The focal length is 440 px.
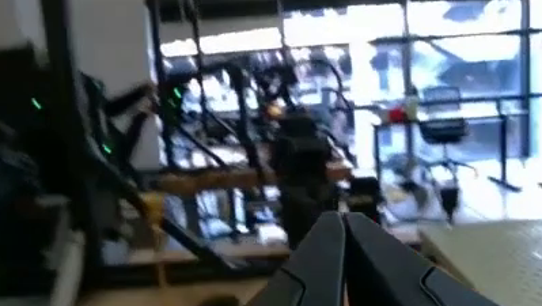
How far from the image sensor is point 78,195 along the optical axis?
75.4 centimetres

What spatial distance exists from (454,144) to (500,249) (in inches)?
174.82

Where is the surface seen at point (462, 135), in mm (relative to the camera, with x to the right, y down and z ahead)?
(1975, -183, 4409)

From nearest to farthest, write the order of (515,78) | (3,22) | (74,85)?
(74,85), (3,22), (515,78)

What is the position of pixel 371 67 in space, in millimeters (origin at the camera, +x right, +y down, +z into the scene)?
(1043, -885, 4524)

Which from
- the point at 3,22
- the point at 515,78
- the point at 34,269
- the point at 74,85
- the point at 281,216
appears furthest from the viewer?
the point at 515,78

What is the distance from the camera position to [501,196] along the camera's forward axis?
12.798 ft

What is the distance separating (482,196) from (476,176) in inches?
22.81

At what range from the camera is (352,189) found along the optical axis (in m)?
0.59

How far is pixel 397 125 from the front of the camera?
4.41 m

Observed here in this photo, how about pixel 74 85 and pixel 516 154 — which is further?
pixel 516 154

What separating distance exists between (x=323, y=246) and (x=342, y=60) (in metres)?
4.64

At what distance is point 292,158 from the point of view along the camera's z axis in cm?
59.0

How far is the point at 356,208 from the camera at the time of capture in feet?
1.94

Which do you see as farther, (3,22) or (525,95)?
(525,95)

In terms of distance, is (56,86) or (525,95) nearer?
(56,86)

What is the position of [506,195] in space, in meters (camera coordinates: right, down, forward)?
(2.191, 0.392, 3.937)

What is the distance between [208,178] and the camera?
70.55 inches

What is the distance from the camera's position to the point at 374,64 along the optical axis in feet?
14.82

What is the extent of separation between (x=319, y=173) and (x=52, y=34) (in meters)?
0.47

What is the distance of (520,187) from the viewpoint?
4.13 m

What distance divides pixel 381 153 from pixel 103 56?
2.69 m

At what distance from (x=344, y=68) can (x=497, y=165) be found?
190.0 centimetres
